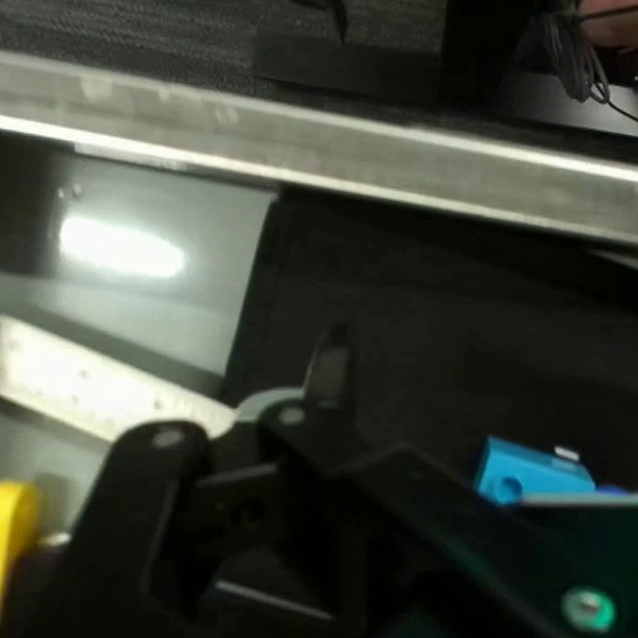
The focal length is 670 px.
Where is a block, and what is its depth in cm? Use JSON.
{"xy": [530, 470], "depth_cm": 21.9}
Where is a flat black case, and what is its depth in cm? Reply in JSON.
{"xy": [472, 297], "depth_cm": 22.5}
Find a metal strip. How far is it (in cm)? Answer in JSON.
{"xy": [79, 373], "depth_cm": 22.8}
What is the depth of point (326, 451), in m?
0.101
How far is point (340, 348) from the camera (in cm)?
13.9
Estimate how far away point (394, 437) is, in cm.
22.8
